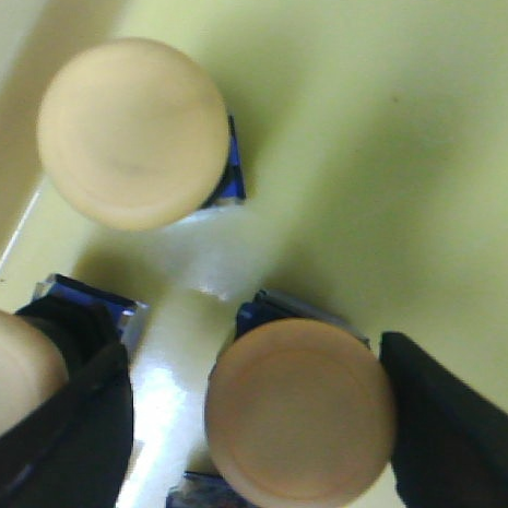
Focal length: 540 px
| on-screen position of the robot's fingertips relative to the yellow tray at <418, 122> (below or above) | below |
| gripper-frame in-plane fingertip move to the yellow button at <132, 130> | left: 26mm and up: 52mm |
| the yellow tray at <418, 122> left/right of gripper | right |
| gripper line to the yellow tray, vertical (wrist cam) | up: 42mm |
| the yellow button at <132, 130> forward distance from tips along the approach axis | 9mm |
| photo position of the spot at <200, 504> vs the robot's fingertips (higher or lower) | lower |
